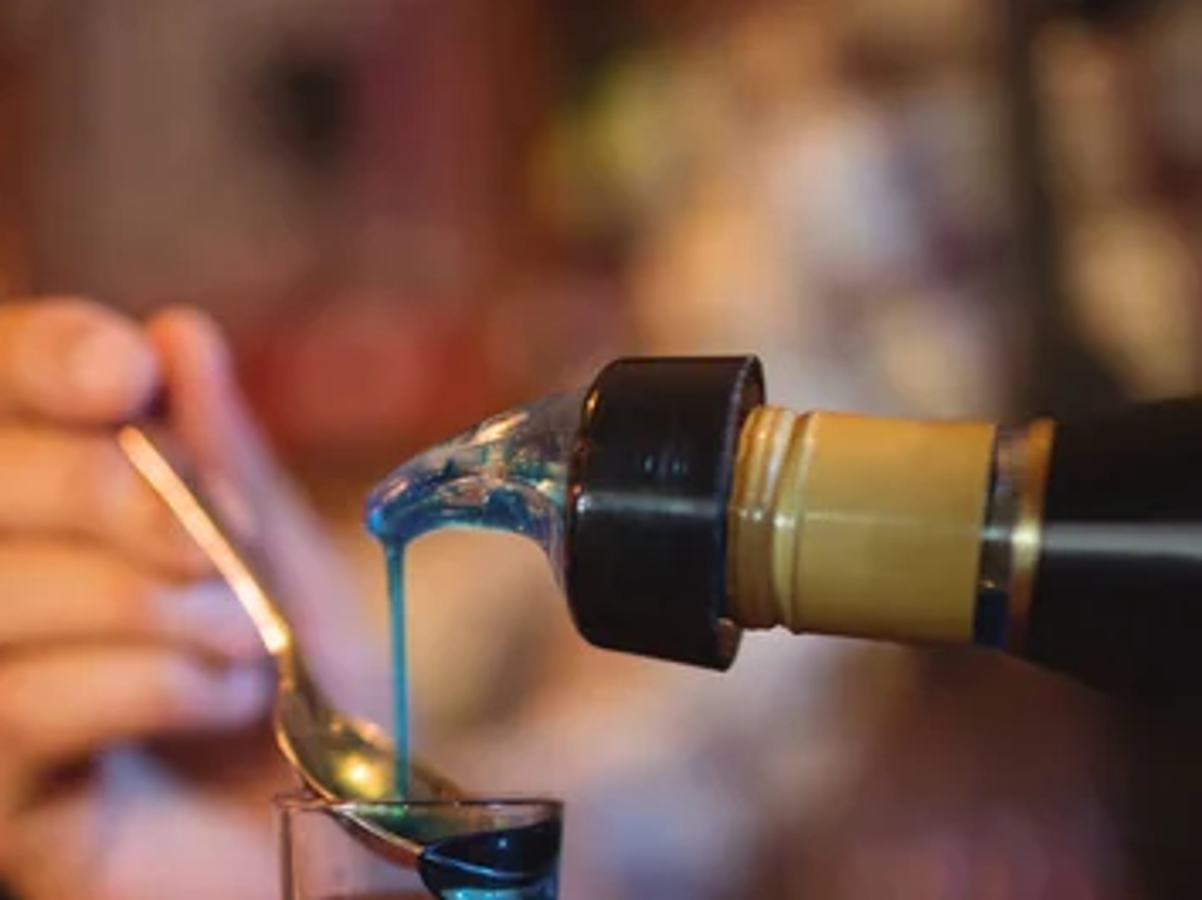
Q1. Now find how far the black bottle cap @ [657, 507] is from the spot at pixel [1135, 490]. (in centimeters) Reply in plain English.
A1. Measured in 3D, the distance from the spot at pixel [1135, 490] to the black bottle cap @ [657, 507] is 7.3 centimeters.

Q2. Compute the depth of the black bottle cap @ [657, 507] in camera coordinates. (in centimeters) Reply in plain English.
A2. Measured from the camera, the black bottle cap @ [657, 507] is 44.2 centimeters away.

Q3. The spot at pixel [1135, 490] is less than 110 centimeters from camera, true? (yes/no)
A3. yes

